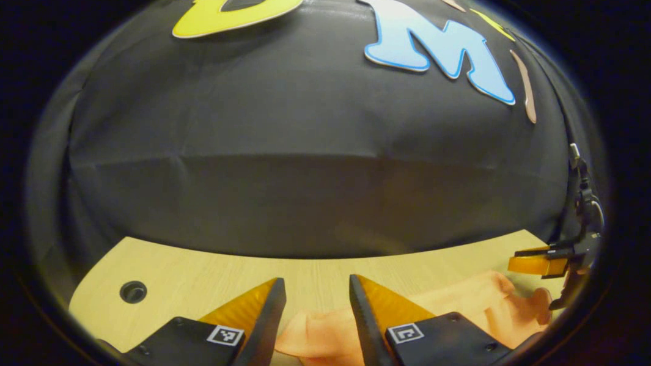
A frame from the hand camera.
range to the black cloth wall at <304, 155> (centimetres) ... 27
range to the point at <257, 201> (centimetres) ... 27
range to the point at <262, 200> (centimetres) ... 27
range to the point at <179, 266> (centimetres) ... 21
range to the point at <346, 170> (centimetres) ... 28
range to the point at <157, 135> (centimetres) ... 24
